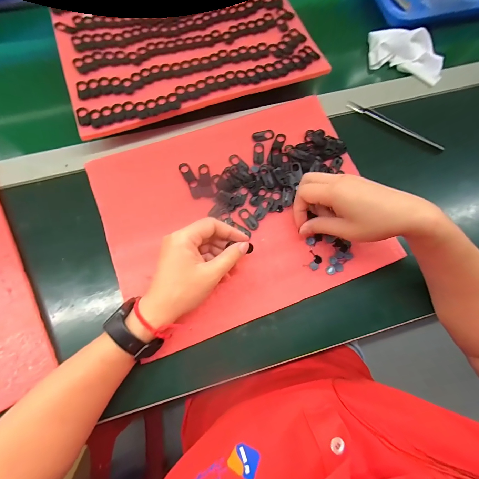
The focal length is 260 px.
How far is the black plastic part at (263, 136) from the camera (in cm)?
36.3
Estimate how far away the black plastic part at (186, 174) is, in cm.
34.2
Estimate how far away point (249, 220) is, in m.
0.33
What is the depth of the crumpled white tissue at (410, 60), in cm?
42.1
